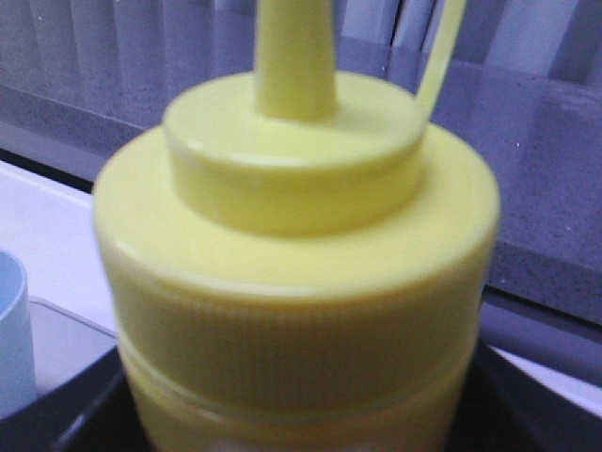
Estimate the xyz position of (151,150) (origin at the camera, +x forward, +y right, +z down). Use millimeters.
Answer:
(76, -24, -11)

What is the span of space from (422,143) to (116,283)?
0.151 ft

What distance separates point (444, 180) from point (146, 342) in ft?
0.16

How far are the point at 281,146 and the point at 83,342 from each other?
0.27 meters

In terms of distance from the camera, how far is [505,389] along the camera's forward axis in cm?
7.1

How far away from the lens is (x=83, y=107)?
17.66 inches

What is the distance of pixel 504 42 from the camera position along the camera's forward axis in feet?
2.83

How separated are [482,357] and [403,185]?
3.7cm

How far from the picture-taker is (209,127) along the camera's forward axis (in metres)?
0.06

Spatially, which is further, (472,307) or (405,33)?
(405,33)

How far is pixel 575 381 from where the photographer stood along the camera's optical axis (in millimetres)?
351

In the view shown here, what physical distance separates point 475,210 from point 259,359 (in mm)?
36

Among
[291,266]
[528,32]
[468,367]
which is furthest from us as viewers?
[528,32]

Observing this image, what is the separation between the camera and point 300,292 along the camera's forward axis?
0.171ft

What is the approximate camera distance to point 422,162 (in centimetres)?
7.3

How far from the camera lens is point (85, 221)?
1.493ft

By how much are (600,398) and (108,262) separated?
39.3 centimetres

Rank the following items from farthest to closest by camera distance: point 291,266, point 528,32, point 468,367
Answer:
point 528,32 → point 468,367 → point 291,266

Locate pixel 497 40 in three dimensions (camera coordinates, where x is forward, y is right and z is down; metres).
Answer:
(0.873, 0.371, -0.325)

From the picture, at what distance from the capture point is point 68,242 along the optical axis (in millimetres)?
425

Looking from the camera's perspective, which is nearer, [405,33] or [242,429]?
[242,429]

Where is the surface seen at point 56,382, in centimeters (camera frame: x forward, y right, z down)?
(25.6, -13.2, 9.2)

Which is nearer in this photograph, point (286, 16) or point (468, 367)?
point (286, 16)
